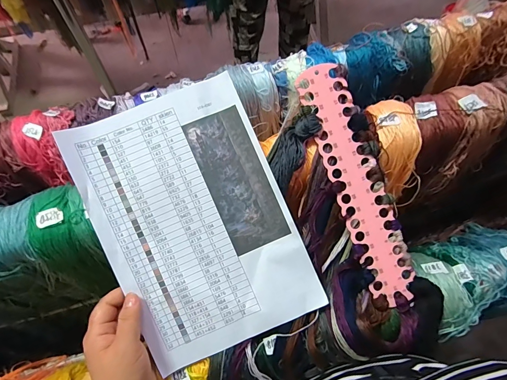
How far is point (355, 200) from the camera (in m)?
0.371
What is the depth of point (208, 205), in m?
0.356
